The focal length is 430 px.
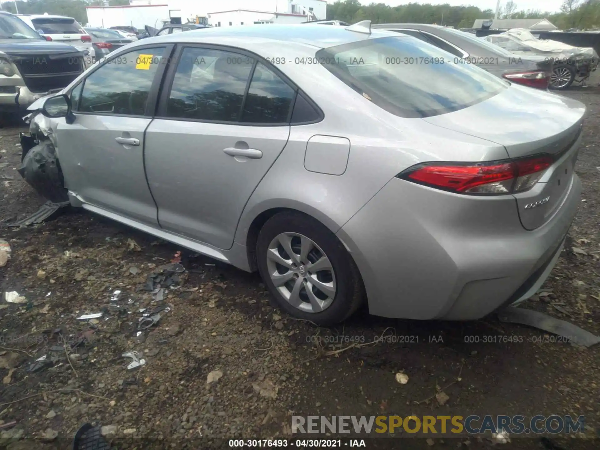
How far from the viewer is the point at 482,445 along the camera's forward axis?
1916 mm

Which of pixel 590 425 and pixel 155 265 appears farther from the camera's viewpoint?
pixel 155 265

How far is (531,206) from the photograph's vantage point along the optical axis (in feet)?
6.50

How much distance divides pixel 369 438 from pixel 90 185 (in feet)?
9.91

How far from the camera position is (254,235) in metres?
2.68

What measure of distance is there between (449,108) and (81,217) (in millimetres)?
3652

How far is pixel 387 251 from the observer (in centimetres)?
208

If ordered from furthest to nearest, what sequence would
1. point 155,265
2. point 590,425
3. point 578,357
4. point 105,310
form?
point 155,265
point 105,310
point 578,357
point 590,425

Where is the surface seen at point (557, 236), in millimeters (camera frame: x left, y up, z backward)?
(-1322, -58, -2203)

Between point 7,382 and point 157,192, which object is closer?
point 7,382

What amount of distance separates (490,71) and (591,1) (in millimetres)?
42595

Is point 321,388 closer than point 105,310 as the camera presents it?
Yes

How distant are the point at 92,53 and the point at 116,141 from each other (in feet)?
37.7

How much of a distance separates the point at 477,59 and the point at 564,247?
3830 millimetres

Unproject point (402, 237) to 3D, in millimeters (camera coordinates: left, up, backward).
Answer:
(-484, -61, -2021)

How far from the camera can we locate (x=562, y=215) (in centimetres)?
226

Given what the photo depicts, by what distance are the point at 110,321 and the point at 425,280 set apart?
201 centimetres

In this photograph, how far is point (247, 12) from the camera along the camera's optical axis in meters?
32.6

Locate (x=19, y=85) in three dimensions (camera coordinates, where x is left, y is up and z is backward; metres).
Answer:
(4.71, 2.35, -7.22)

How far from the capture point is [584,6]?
3722cm

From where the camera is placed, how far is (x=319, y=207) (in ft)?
7.19

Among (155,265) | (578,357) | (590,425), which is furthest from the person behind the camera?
(155,265)

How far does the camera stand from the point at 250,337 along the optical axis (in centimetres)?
260
